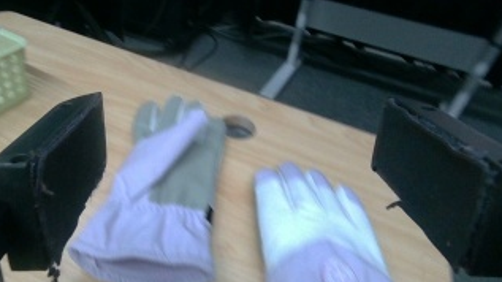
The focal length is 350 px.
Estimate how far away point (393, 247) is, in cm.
33.4
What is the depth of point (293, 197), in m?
0.33
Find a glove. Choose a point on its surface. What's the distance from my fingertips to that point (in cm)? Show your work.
Where the fingertips would meet: at (232, 118), depth ≈ 11.2 cm
Glove: at (320, 252), depth ≈ 27.3 cm
Forward = object depth - fingertip depth = 27.3 - 11.2 = 16.1 cm
Right of the fingertips ≈ 8.3 cm
Down from the fingertips ≈ 11.7 cm
Distance = sqrt(forward^2 + right^2 + down^2) = sqrt(16.1^2 + 8.3^2 + 11.7^2) = 21.6 cm
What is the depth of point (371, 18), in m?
1.52
